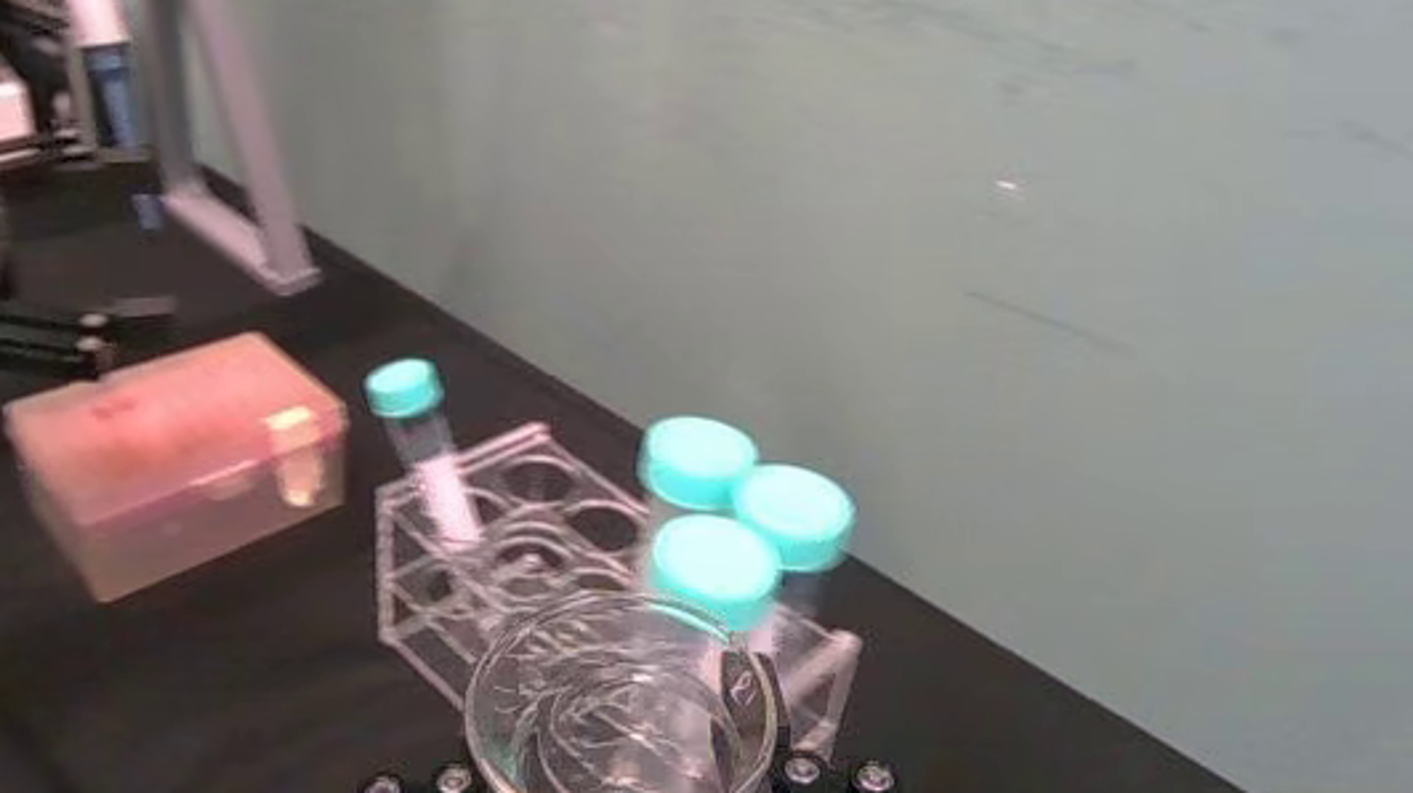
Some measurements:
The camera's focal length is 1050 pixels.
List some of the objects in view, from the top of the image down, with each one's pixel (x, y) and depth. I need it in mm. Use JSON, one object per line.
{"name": "tube with teal cap", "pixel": [405, 395], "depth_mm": 347}
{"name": "tube with teal cap", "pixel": [687, 464], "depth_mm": 321}
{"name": "translucent plastic box", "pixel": [166, 467], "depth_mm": 416}
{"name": "tube with teal cap", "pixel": [799, 512], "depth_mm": 303}
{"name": "tube with teal cap", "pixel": [719, 565], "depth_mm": 282}

